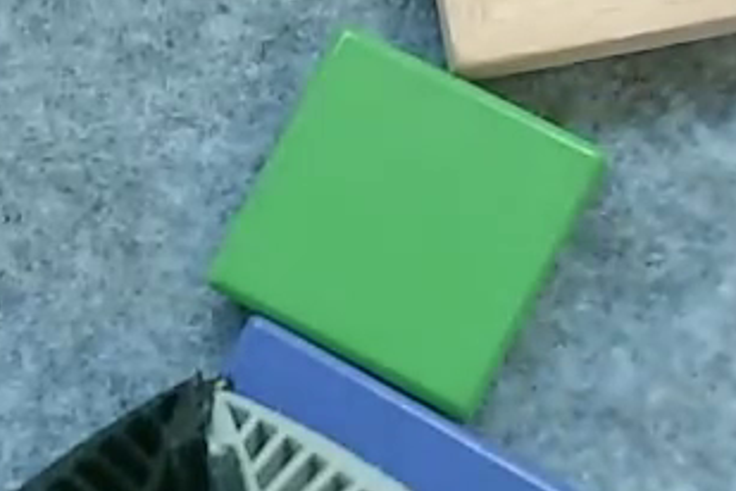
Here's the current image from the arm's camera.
Query: Find the distance between the green square at pixel (403, 222) and the camera.
Result: 12.5 cm
Query: Is the green square at pixel (403, 222)'s width under 5 cm?
Result: yes
